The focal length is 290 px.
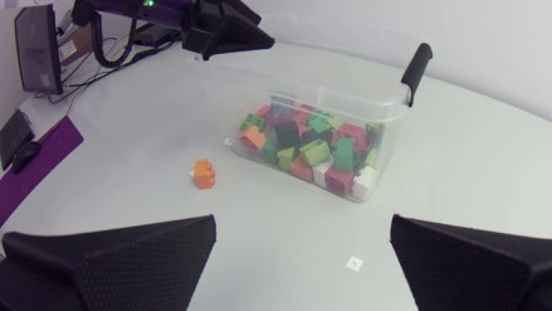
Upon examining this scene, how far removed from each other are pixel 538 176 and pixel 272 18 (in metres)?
0.517

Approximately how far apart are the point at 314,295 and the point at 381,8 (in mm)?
569

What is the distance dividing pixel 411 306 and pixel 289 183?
0.234 m

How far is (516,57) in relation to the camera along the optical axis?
39.4 cm

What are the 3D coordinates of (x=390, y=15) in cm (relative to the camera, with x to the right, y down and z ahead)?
(24.3, -30.6, 53.4)

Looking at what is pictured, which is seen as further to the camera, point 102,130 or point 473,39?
point 102,130

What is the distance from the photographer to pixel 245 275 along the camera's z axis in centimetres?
31.9

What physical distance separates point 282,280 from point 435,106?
417 millimetres

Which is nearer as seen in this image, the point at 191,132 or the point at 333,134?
the point at 333,134

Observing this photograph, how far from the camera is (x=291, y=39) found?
1.418ft

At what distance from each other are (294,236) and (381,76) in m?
0.249

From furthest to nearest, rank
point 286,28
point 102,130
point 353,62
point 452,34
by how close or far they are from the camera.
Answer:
point 102,130
point 452,34
point 286,28
point 353,62

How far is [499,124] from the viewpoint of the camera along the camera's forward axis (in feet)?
1.361

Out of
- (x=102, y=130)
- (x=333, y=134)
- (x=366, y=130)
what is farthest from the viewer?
(x=102, y=130)

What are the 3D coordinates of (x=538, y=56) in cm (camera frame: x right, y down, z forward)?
(50.5, -19.5, 35.4)

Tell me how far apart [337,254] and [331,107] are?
0.178 meters

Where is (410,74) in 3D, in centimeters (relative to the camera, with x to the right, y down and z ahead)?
(12.4, -7.5, 23.8)

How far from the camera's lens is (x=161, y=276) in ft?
0.221

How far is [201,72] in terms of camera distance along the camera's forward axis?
1.072ft

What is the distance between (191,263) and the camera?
0.085 metres

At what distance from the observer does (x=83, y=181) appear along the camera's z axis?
490 mm

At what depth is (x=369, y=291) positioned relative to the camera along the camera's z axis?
27.8 cm

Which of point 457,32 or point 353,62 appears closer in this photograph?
point 353,62
